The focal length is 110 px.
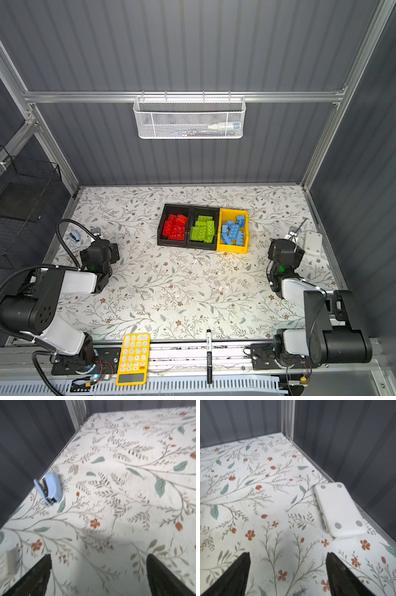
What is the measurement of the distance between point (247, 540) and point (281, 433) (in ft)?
1.331

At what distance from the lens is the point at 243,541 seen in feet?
0.589

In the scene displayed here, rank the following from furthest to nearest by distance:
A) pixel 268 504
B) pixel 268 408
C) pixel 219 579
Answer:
pixel 268 408, pixel 268 504, pixel 219 579

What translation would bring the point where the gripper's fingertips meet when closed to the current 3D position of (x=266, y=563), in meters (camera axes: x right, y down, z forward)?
(-0.041, 0.044, 0.070)

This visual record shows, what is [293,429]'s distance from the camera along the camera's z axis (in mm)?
438

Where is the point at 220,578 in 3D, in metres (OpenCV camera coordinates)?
(-0.047, 0.045, 0.063)

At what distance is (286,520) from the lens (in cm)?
21.2

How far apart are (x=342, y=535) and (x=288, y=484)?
157 millimetres

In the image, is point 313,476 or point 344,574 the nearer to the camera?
point 344,574

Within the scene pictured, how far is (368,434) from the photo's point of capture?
0.224 meters

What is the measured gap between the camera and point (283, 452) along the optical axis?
1.155 feet

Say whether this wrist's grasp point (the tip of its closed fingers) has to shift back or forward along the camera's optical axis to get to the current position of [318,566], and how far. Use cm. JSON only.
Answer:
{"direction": "forward", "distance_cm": 7.8}

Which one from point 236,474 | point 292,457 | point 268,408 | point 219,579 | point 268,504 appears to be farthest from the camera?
point 268,408

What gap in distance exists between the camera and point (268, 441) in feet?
1.274

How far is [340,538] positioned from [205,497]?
0.283 metres

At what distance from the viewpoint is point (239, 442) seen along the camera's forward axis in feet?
1.197

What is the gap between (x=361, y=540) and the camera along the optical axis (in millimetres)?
208

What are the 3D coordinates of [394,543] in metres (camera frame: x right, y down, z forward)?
(0.190, 0.085, 0.237)

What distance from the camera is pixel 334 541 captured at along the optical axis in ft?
0.657

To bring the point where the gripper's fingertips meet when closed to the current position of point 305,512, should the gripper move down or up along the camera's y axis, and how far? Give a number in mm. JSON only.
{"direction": "up", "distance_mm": 21}

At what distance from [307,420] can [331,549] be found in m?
0.353

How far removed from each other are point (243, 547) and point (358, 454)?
0.289 metres

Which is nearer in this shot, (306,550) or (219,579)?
(219,579)

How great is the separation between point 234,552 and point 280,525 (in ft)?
0.279

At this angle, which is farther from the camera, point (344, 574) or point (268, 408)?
point (268, 408)

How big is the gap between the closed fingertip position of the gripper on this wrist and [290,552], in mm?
91

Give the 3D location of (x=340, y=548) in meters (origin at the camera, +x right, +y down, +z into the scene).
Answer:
(0.072, 0.080, 0.195)
